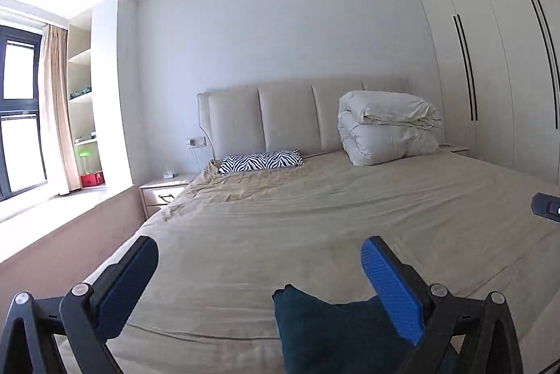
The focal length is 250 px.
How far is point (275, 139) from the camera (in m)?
2.087
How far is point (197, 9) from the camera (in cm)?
214.4
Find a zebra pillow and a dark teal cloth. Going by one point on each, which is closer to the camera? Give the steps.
Zebra pillow: at (279, 159), depth ≈ 181.6 cm
Dark teal cloth: at (342, 352), depth ≈ 23.4 cm
Compare the depths: 23.4 < 181.6
Closer: dark teal cloth
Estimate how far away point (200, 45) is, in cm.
221.7
